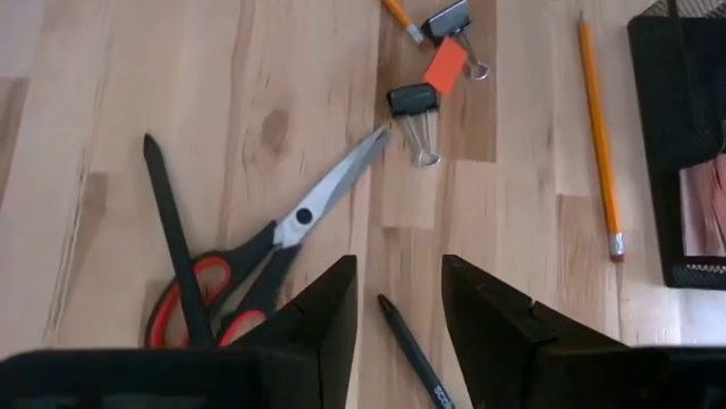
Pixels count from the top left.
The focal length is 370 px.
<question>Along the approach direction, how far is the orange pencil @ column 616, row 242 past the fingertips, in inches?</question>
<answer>5.2 in</answer>
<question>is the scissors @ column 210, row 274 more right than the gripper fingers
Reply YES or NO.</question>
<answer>NO</answer>
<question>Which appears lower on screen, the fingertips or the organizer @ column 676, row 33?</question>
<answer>The fingertips</answer>
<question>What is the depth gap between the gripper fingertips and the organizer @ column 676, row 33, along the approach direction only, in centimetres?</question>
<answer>19.5 cm</answer>
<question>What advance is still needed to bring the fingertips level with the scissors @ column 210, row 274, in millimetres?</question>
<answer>98 mm</answer>
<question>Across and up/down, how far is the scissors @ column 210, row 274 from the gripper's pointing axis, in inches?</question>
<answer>4.3 in left / 2.4 in down</answer>
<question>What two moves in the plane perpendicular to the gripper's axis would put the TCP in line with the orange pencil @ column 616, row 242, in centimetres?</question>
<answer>16.0 cm right / 5.8 cm down</answer>
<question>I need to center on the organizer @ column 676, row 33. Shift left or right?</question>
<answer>Right</answer>
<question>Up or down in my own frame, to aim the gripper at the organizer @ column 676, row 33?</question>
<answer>Up</answer>
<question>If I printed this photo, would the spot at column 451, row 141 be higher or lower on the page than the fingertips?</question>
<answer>Higher</answer>
